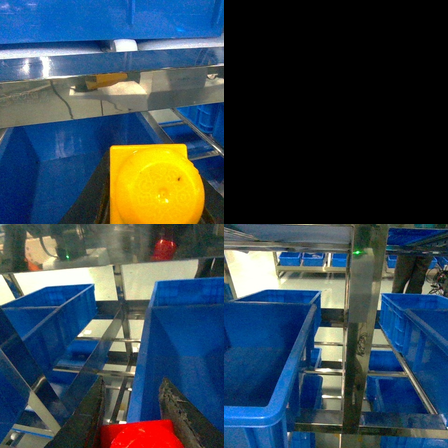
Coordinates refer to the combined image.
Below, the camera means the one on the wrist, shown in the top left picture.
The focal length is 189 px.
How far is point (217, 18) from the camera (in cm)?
21.1
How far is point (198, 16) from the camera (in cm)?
20.3
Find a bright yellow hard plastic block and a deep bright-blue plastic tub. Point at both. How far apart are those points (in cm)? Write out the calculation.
Bright yellow hard plastic block: at (156, 185), depth ~ 6.0 cm
Deep bright-blue plastic tub: at (50, 158), depth ~ 61.8 cm
Gap in the image plane ~ 27.9 cm
Depth gap = 61.8 - 6.0 = 55.8 cm
Distance = sqrt(gap in the image plane**2 + depth gap**2) = sqrt(27.9**2 + 55.8**2) = 62.4 cm
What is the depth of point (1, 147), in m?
0.41
